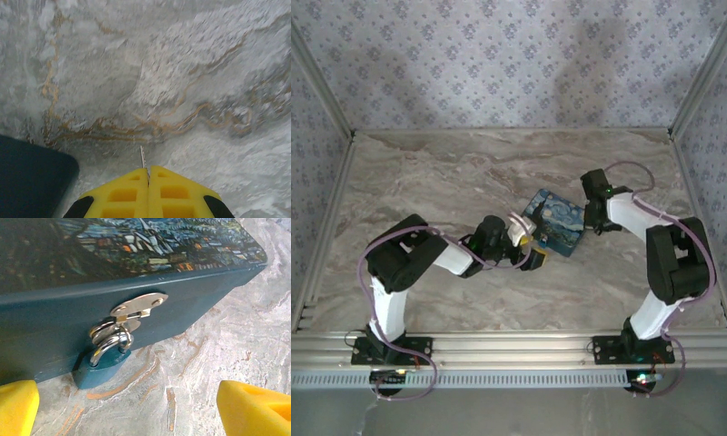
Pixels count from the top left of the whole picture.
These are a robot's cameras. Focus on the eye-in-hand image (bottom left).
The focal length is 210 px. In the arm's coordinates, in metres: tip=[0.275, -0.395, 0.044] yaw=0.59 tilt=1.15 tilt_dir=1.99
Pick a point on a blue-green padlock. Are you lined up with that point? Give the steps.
Blue-green padlock: pixel (102, 367)
Spot straight below the gripper: (110, 407)
Offset right in the picture ≈ -0.011 m
Offset up in the picture ≈ 0.010 m
Picture right, in the arm's axes = (cos(yaw), sin(yaw)) = (cos(0.59), sin(0.59)) = (0.831, 0.556)
Picture up, in the arm's axes = (-sin(yaw), cos(yaw)) = (-0.556, 0.831)
Move = offset right × picture right + offset up × picture up = -0.011 × (0.831, 0.556) + 0.010 × (-0.556, 0.831) = (-0.015, 0.002) m
Goal = tip + move = (0.275, -0.395) + (-0.015, 0.002) = (0.260, -0.393) m
Length of the move = √((-0.015)² + 0.002²) = 0.015 m
Lined up (within 0.02 m)? 0.015 < 0.02, so yes
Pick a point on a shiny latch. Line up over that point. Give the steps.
Shiny latch: pixel (139, 306)
Spot straight below the gripper: (110, 407)
Offset right in the picture ≈ -0.009 m (as if seen from straight overhead; perspective puts the point's pixel right of the landing spot)
Offset up in the picture ≈ 0.018 m
Picture right, in the arm's axes = (cos(yaw), sin(yaw)) = (cos(0.59), sin(0.59)) = (0.831, 0.556)
Picture up, in the arm's axes = (-sin(yaw), cos(yaw)) = (-0.556, 0.831)
Move = offset right × picture right + offset up × picture up = -0.009 × (0.831, 0.556) + 0.018 × (-0.556, 0.831) = (-0.017, 0.010) m
Goal = tip + move = (0.275, -0.395) + (-0.017, 0.010) = (0.258, -0.385) m
Length of the move = √((-0.017)² + 0.010²) = 0.01972 m
Lined up already (within 0.02 m)? 0.01972 < 0.02, so yes
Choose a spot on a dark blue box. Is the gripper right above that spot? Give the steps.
Dark blue box: pixel (13, 331)
Spot straight below the gripper: (110, 407)
Offset right in the picture ≈ -0.045 m
Offset up in the picture ≈ 0.001 m
Picture right, in the arm's axes = (cos(yaw), sin(yaw)) = (cos(0.59), sin(0.59)) = (0.831, 0.556)
Picture up, in the arm's axes = (-sin(yaw), cos(yaw)) = (-0.556, 0.831)
Move = offset right × picture right + offset up × picture up = -0.045 × (0.831, 0.556) + 0.001 × (-0.556, 0.831) = (-0.038, -0.024) m
Goal = tip + move = (0.275, -0.395) + (-0.038, -0.024) = (0.237, -0.419) m
Length of the move = √((-0.038)² + (-0.024)²) = 0.045 m
Lined up (within 0.02 m)? 0.045 ≥ 0.02, so no
